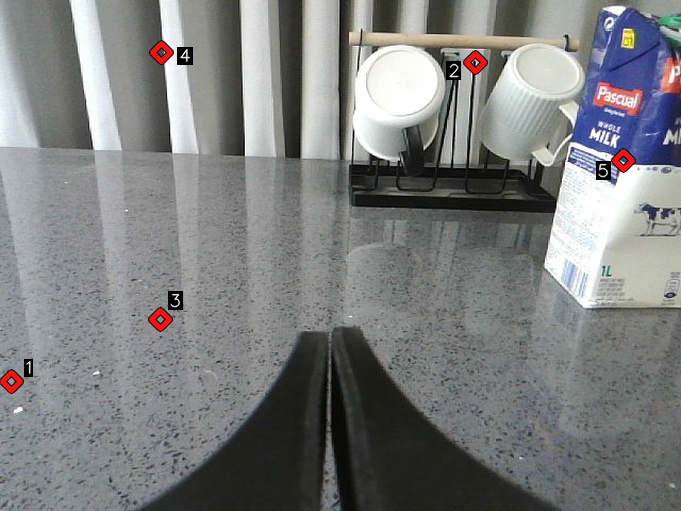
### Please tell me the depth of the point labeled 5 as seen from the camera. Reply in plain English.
33.9 cm or so.

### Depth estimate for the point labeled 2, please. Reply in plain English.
Somewhere near 52.5 cm.

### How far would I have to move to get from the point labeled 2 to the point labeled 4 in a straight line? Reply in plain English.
Around 46.1 cm.

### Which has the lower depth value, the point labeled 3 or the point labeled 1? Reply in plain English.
Closer: the point labeled 1

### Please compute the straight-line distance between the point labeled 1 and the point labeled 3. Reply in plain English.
They're about 8.8 cm apart.

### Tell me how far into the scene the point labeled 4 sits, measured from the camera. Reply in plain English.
It's roughly 75.4 cm from the lens.

